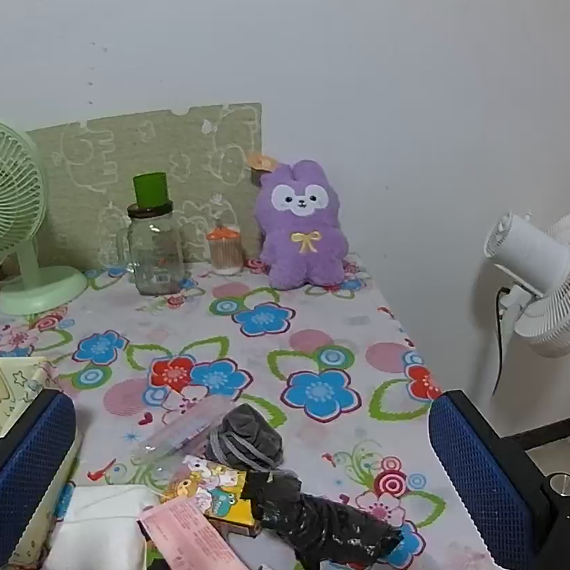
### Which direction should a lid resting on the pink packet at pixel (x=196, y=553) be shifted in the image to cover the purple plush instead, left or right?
right

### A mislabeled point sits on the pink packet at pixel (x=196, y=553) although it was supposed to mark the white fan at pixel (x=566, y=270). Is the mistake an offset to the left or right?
left

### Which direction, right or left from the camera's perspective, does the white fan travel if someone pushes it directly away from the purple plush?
right

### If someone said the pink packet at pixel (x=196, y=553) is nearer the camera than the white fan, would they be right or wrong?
right

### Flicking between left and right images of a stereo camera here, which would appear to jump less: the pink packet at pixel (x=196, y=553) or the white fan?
the white fan

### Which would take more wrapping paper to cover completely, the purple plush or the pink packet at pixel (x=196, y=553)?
the purple plush

